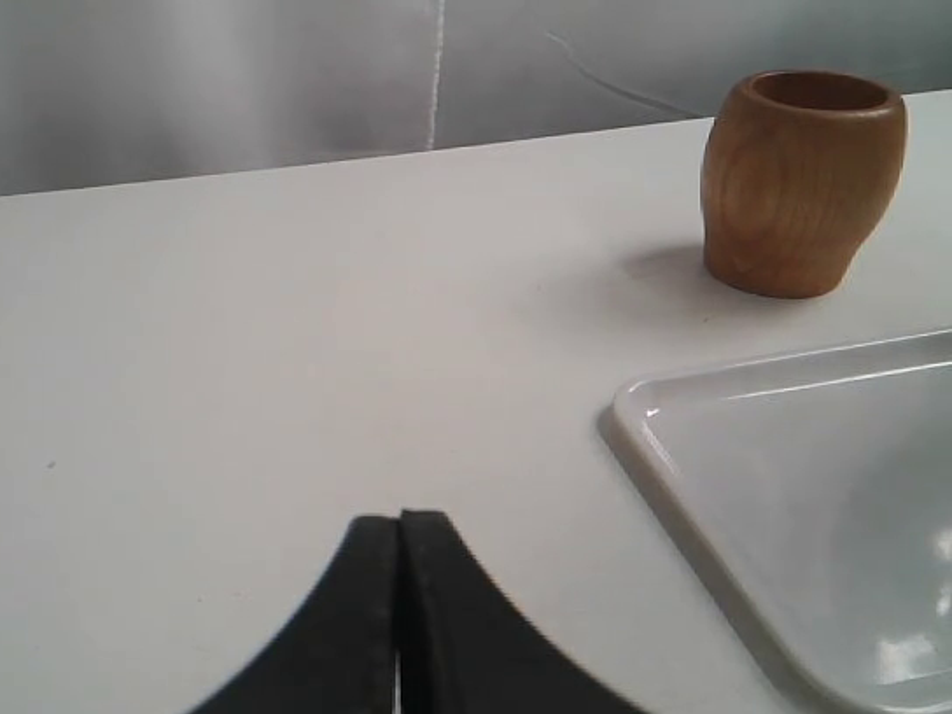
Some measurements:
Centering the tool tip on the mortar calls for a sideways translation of 19.2 cm to the right.
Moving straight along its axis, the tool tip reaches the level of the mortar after 31.4 cm.
